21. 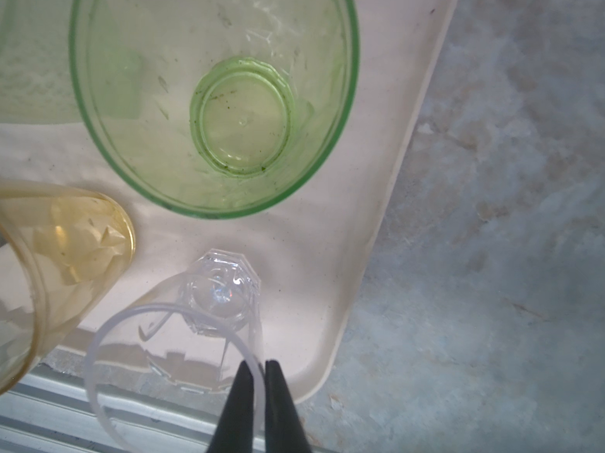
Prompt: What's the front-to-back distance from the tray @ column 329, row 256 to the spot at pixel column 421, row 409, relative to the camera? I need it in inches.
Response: Along the optical axis, the spot at pixel column 421, row 409 lies beyond the tray @ column 329, row 256 by 1.2 in.

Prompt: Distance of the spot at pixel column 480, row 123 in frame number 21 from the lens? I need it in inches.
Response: The spot at pixel column 480, row 123 in frame number 21 is at a depth of 6.2 in.

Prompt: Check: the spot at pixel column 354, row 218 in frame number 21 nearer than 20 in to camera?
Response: yes

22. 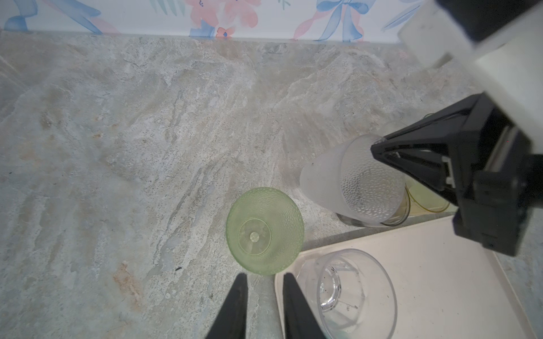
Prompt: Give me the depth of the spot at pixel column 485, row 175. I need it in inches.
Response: As far as I can tell, the spot at pixel column 485, row 175 is 3.9 in from the camera.

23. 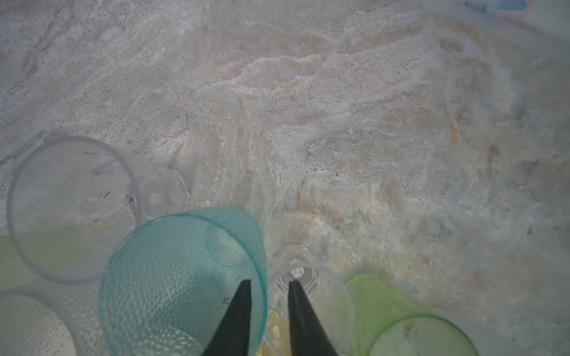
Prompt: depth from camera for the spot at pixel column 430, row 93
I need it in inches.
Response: Relative to the camera, the spot at pixel column 430, row 93 sits at a depth of 8.1 in.

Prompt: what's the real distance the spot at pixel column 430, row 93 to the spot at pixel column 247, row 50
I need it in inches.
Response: From the spot at pixel column 430, row 93 to the spot at pixel column 247, row 50 it is 7.6 in.

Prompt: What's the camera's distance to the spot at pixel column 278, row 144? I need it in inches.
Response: From the viewpoint of this photo, the spot at pixel column 278, row 144 is 8.2 in away.

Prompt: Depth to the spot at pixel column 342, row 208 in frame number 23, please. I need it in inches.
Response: The camera depth at the spot at pixel column 342, row 208 in frame number 23 is 8.1 in.

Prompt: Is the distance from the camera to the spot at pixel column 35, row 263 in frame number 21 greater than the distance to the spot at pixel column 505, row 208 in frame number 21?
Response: no

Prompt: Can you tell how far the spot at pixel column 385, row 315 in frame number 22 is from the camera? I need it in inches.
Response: The distance between the lens and the spot at pixel column 385, row 315 in frame number 22 is 7.7 in.

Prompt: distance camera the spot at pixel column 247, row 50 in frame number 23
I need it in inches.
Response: Measured from the camera, the spot at pixel column 247, row 50 in frame number 23 is 8.3 in away.

